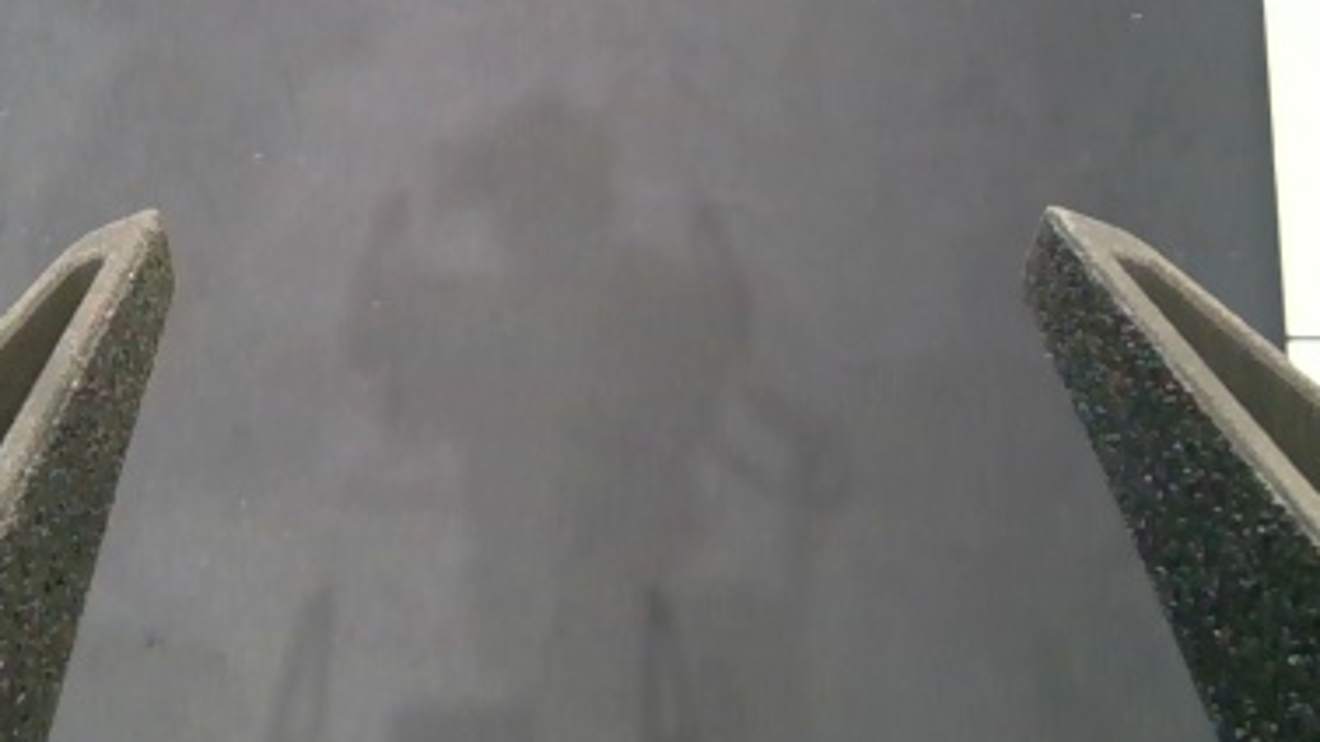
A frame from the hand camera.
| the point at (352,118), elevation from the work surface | 0.000 m |
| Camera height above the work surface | 0.360 m |
